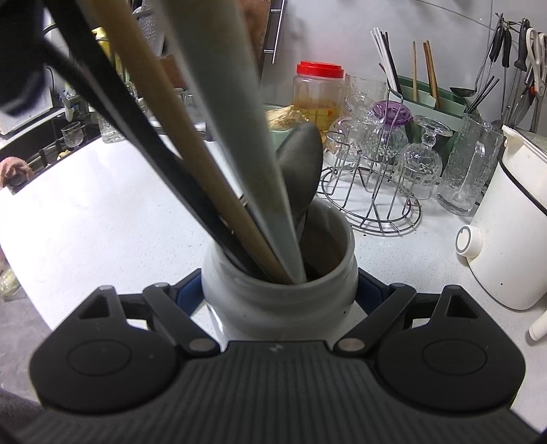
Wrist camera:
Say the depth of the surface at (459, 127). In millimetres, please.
approximately 331 mm
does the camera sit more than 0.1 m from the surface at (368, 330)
no
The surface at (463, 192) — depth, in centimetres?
approximately 30 cm
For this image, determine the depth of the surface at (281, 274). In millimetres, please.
approximately 84 mm
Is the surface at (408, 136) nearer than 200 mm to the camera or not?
no
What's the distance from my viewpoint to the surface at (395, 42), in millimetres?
approximately 381 mm
